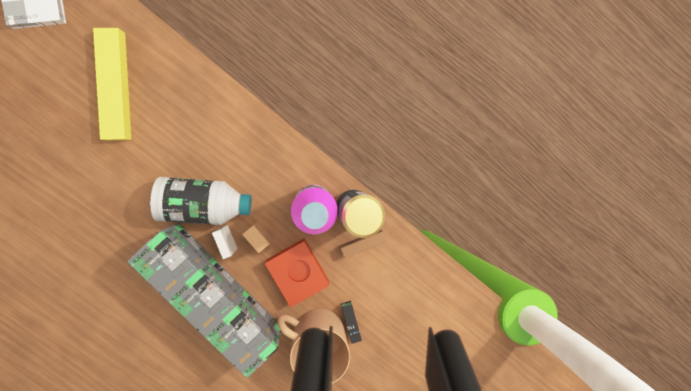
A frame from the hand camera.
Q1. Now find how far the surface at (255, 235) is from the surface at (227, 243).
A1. about 4.4 centimeters

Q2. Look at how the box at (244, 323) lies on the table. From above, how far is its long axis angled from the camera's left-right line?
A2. about 47°

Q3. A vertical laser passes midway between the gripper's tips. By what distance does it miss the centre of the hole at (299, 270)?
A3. about 10.2 centimeters

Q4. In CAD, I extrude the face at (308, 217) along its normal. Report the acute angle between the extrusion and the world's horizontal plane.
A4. about 90°

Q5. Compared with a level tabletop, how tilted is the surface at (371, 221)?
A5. about 0°

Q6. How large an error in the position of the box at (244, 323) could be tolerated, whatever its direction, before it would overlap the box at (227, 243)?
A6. about 2.4 centimeters

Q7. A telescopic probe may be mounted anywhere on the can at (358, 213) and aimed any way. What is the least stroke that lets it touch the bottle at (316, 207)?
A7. about 0.5 centimeters

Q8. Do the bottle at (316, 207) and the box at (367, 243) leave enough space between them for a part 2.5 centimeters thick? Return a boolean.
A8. true

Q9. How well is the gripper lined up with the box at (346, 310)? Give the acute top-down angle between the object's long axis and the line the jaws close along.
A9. about 74°

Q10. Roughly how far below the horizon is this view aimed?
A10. about 84°

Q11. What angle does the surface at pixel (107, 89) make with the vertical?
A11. about 90°

